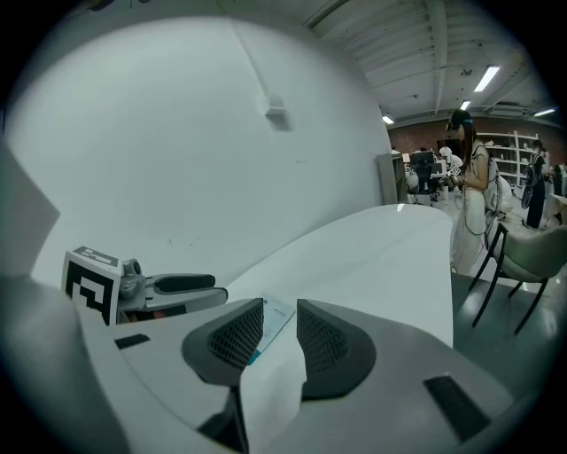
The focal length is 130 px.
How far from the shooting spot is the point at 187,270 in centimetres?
37.2

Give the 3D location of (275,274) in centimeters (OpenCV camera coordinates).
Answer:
(-1.5, 12.8, 40.3)

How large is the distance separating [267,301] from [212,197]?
344 millimetres

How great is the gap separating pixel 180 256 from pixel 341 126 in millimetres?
1093

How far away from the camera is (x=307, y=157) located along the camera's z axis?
573mm

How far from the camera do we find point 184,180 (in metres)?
0.337

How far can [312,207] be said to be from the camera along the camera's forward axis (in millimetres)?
625

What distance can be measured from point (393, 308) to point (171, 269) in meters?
0.569

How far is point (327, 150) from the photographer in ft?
2.104

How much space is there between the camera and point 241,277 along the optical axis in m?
0.444

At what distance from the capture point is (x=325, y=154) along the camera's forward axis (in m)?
0.636

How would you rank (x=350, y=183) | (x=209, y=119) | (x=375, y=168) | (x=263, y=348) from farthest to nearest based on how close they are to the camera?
1. (x=375, y=168)
2. (x=350, y=183)
3. (x=209, y=119)
4. (x=263, y=348)

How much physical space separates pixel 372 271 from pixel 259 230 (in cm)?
38.3

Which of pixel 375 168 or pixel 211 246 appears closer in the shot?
pixel 211 246

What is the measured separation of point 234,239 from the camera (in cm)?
44.6

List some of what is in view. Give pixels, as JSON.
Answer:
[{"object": "standing person", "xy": [467, 176]}]

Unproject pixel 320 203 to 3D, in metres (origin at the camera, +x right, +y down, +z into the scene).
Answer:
(0.197, -0.147, 0.652)
